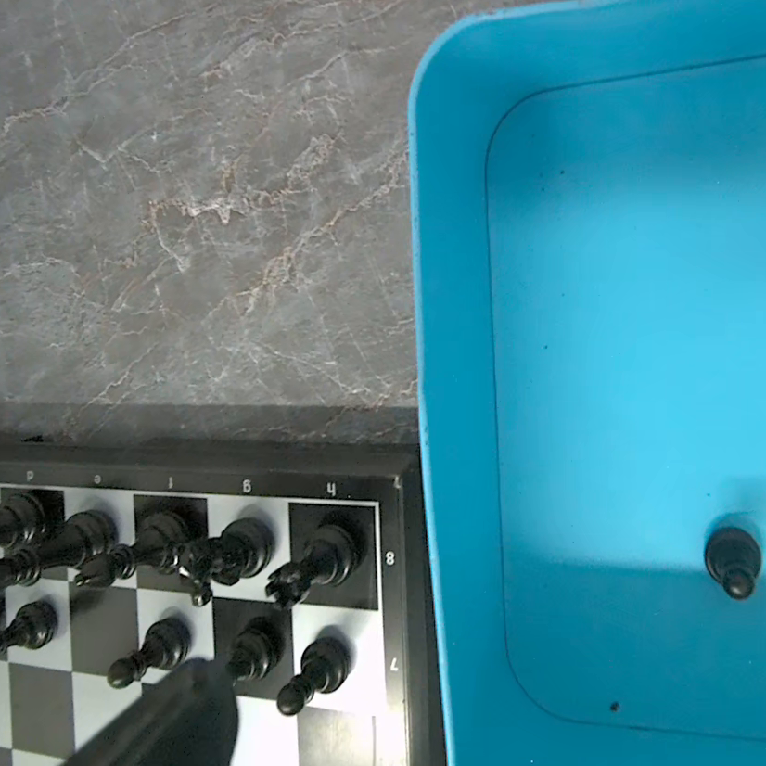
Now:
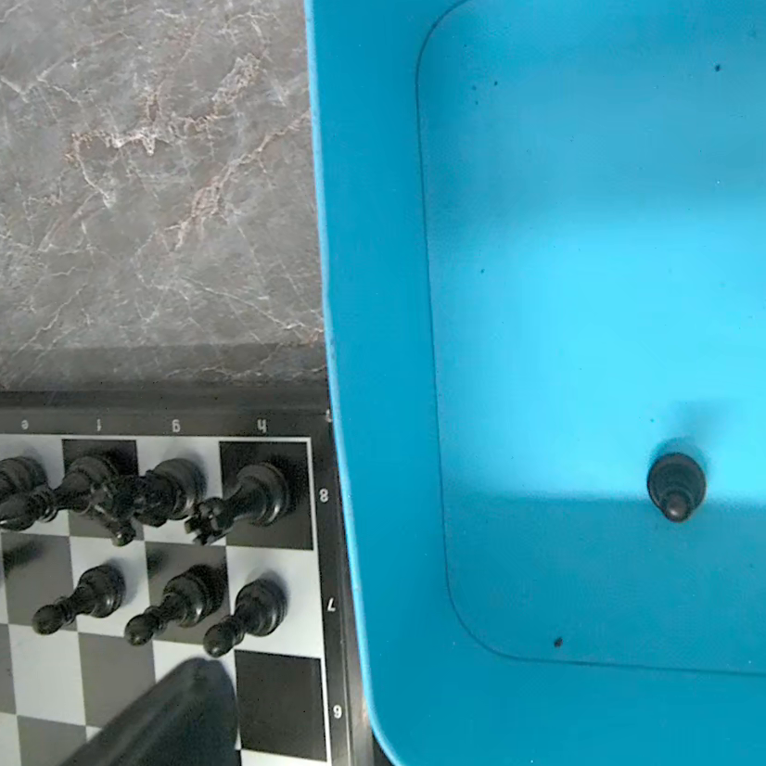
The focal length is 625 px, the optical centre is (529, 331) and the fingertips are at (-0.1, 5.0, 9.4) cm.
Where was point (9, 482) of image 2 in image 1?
[83, 536]
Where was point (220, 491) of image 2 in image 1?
[289, 551]
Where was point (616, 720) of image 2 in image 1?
out of view
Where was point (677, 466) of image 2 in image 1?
[734, 541]
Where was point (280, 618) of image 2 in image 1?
[345, 676]
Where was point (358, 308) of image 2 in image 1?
[442, 381]
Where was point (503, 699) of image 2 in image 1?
[565, 763]
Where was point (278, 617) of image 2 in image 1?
[343, 675]
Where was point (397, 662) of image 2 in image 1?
[473, 730]
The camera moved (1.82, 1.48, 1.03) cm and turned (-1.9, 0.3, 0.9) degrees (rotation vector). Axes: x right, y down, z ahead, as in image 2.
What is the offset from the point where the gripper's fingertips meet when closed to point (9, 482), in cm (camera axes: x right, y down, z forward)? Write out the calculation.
Same point in image 1: (83, 536)
Lens distortion: small
Corrected for the turn = (83, 536) rotated by (1.9, -0.3, -0.9) degrees = (86, 521)
Shift in x = 86 - 9 = 77 px
Pixels from centre = 86 - 529 = -443 px
Depth = (focal length * move right - pixels from centre * move ahead) / shift = (625 * 1.82 - (-443) * 1.03) / 77 = (1137.5 - (-456.29)) / 77 = 1593.79 / 77 = 20.7 cm
Right of the camera ≈ -17.2 cm
Down from the camera ≈ 4.7 cm
From the fingertips = (right, down, depth) - fingertips = (-17.2, 4.7, 20.7) - (-0.1, 5.0, 9.4) = (-17.1, -0.3, 11.3) cm
Between the fingers? no
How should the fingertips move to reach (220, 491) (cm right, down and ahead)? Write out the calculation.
Same point in image 1: (289, 551)
Lens distortion: small
Corrected for the turn = (289, 551) rotated by (1.9, -0.3, -0.9) degrees = (291, 532)
Shift in x = 291 - 220 = 71 px
Pixels from centre = 291 - 529 = -238 px
Depth = (focal length * move right - pixels from centre * move ahead) / shift = (625 * 1.82 - (-238) * 1.03) / 71 = (1137.5 - (-245.14)) / 71 = 1382.64 / 71 = 19.5 cm
Right of the camera ≈ -9.6 cm
Down from the camera ≈ 4.6 cm
From the fingertips = (right, down, depth) - fingertips = (-9.6, 4.6, 19.5) - (-0.1, 5.0, 9.4) = (-9.5, -0.4, 10.1) cm
Between the fingers? no
